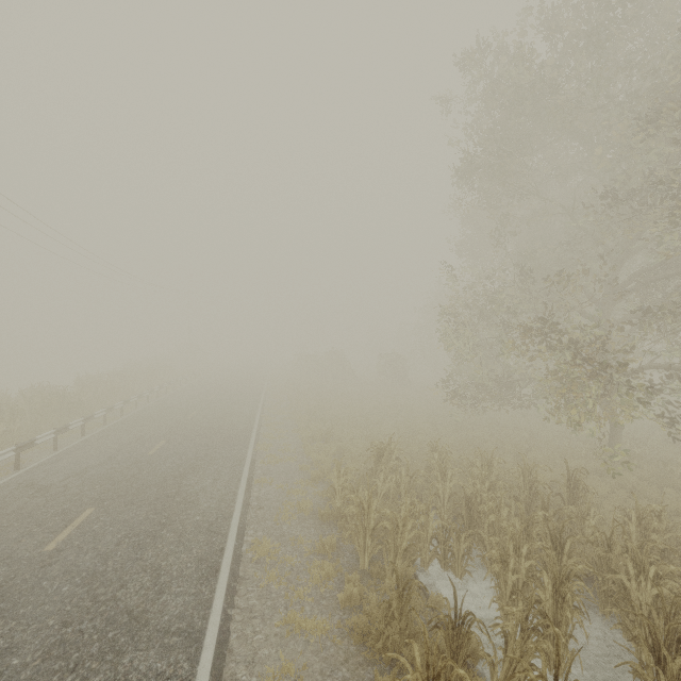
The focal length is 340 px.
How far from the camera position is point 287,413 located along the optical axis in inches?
842

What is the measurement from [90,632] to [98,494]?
17.3ft

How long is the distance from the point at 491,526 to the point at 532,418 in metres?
14.3

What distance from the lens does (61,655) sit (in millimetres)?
4746

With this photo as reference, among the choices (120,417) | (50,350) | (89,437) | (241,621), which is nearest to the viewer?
(241,621)

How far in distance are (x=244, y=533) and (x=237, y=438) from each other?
291 inches

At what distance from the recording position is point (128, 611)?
5562mm

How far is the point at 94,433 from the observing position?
1570 cm

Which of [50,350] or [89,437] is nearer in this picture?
[89,437]

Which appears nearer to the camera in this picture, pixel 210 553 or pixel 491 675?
pixel 491 675

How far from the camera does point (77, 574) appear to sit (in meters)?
6.34

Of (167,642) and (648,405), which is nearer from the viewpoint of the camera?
(167,642)

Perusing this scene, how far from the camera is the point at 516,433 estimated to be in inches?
630

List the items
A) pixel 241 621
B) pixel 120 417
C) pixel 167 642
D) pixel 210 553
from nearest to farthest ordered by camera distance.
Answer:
pixel 167 642 < pixel 241 621 < pixel 210 553 < pixel 120 417

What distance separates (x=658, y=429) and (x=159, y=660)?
78.4 feet

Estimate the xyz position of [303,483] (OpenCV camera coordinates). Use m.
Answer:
(-1.20, 4.66, 11.09)

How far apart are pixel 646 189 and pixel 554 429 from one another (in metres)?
12.7

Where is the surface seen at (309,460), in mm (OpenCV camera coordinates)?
(-1223, 4664, 13266)

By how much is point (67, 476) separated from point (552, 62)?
2170 cm

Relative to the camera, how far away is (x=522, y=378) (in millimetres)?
15633

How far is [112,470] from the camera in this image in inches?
439
